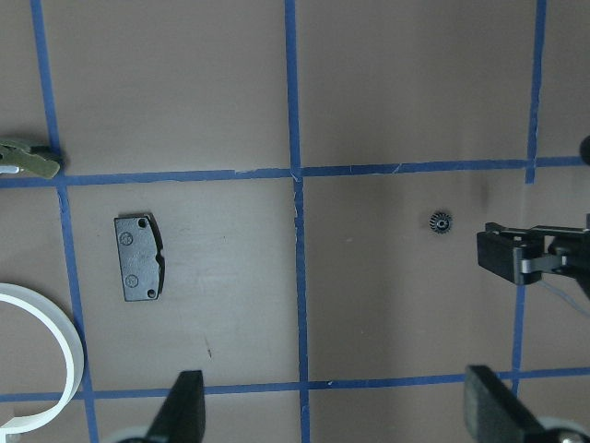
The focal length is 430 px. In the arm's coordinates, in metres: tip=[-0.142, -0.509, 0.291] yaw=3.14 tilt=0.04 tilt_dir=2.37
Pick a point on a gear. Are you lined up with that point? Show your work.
Gear: pixel (441, 221)
Where the gripper would land: (303, 238)
Offset right in the picture ≈ 0.144 m
Offset up in the picture ≈ 0.014 m
Picture right, in the arm's axes = (cos(yaw), sin(yaw)) = (cos(3.14), sin(3.14)) = (-1.000, 0.002)
Picture up, in the arm's axes = (-sin(yaw), cos(yaw)) = (-0.002, -1.000)
Move = offset right × picture right + offset up × picture up = 0.144 × (-1.000, 0.002) + 0.014 × (-0.002, -1.000) = (-0.144, -0.014) m
New position = tip + move = (-0.142, -0.509) + (-0.144, -0.014) = (-0.286, -0.523) m
Length of the move = √((-0.144)² + (-0.014)²) = 0.145 m
Lined up (within 0.02 m)? 0.145 ≥ 0.02, so no
